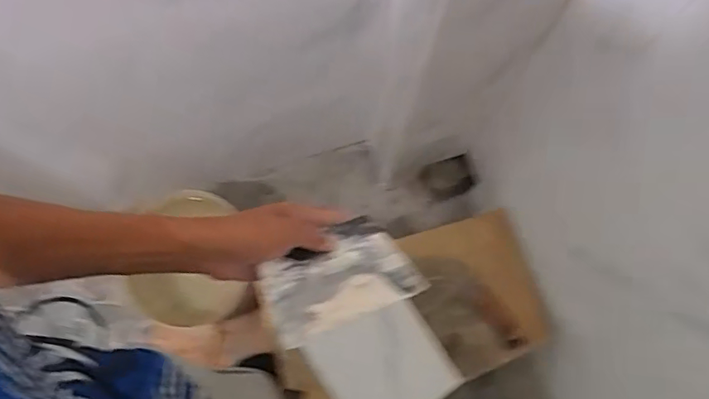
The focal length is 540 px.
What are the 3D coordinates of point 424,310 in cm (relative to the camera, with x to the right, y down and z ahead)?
(15.1, 23.8, 115.6)

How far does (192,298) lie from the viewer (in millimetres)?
1233

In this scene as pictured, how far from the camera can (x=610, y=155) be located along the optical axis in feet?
2.879

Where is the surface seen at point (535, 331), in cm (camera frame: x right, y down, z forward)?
(39.0, 28.5, 115.9)

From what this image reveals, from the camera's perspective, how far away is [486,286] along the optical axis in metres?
1.208

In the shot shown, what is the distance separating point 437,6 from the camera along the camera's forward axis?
83.2 cm

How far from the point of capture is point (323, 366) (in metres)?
1.197

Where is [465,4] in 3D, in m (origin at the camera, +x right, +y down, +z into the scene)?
(0.169, -0.295, 0.813)

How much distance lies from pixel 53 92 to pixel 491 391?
122.4 cm

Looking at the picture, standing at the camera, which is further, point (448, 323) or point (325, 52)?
point (448, 323)

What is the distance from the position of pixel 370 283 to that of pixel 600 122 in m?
0.574

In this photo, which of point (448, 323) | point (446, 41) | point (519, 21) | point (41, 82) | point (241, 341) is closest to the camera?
point (41, 82)

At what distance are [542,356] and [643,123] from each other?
33.10 inches

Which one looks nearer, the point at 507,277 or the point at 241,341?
the point at 507,277

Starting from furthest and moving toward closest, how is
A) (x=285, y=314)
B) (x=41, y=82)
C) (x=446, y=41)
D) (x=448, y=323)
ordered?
(x=448, y=323), (x=446, y=41), (x=41, y=82), (x=285, y=314)

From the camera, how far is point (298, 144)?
120.6 centimetres

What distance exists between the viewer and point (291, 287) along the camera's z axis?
1.566ft

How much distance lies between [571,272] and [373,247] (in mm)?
627

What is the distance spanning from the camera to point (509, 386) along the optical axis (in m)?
1.414

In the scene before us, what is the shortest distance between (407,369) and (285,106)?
618 millimetres

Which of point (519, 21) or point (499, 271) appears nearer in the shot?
point (519, 21)

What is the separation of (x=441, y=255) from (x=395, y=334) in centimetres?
21.2

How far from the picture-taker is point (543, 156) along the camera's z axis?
3.377 feet
